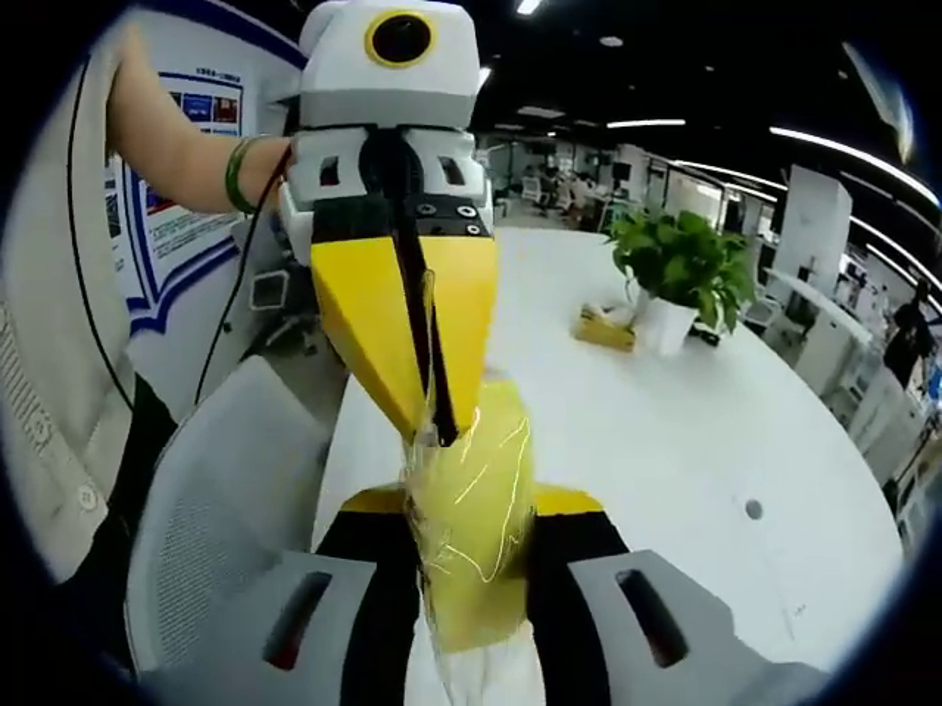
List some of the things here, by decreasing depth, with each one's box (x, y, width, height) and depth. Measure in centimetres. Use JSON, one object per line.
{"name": "white mesh chair", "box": [521, 176, 21, 28], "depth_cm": 554.0}
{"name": "yellow tissue box", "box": [573, 306, 63, 46], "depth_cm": 62.8}
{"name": "green potted plant", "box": [609, 212, 145, 142], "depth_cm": 47.7}

